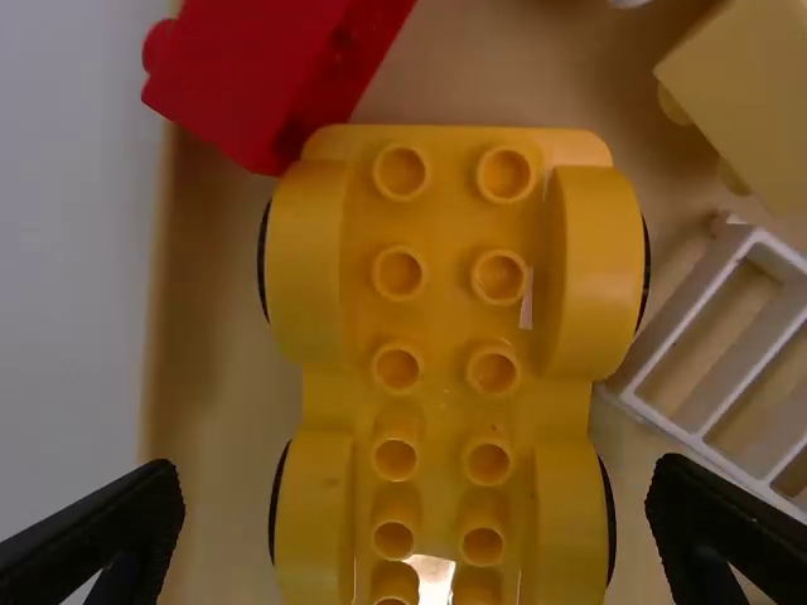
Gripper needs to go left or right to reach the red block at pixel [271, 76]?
Left.
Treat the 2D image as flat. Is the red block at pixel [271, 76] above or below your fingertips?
Above.
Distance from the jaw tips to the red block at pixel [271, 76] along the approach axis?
7 mm.
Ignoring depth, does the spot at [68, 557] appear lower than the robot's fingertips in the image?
Yes.
